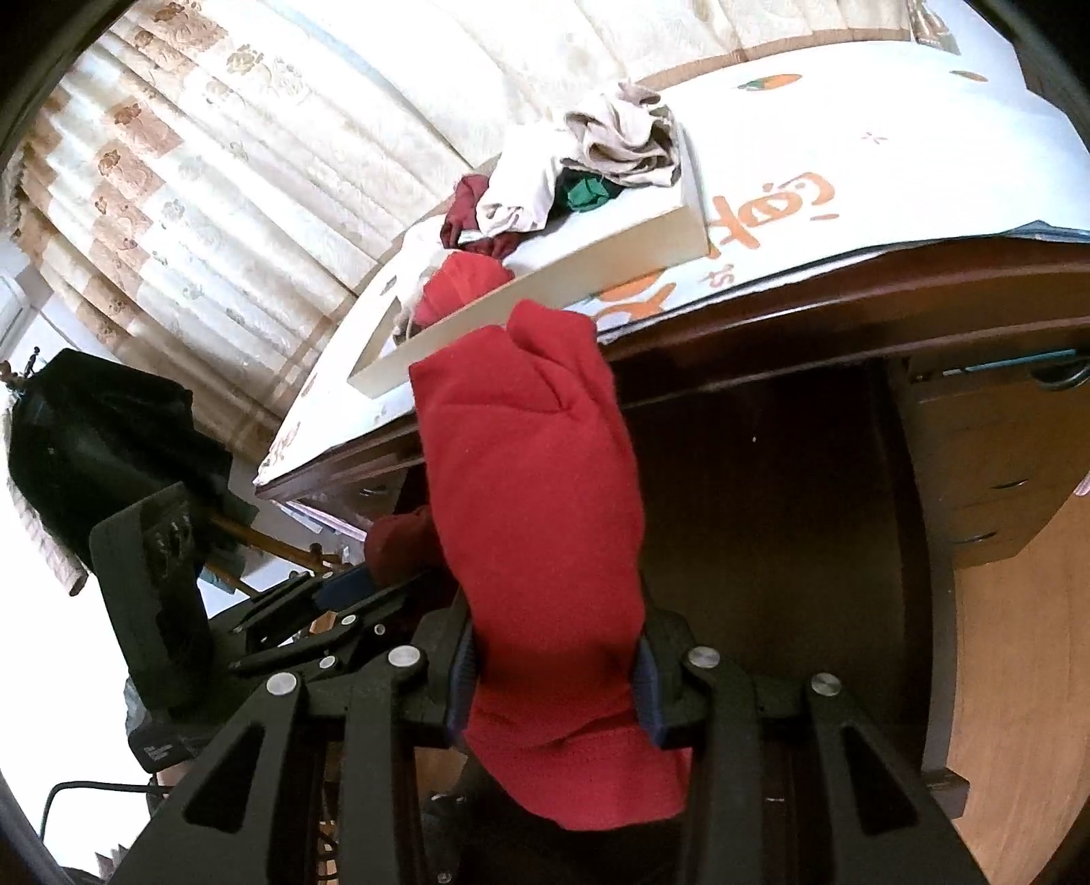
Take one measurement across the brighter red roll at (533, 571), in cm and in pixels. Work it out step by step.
True size ≈ 4.1 cm
Opposite edges: (459, 585), (640, 552)
Apparent size = sqrt((640 - 459)^2 + (585 - 552)^2) = 184 px
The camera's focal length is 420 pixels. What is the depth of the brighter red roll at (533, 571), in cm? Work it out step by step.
Depth = focal length * true size / apparent size = 420 * 4.1 / 184 = 9.4 cm
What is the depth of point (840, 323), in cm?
13.4
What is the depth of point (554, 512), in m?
0.088
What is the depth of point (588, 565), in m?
0.086
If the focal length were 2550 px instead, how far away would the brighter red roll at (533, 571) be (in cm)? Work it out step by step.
Depth = focal length * true size / apparent size = 2550 * 4.1 / 184 = 56.8 cm
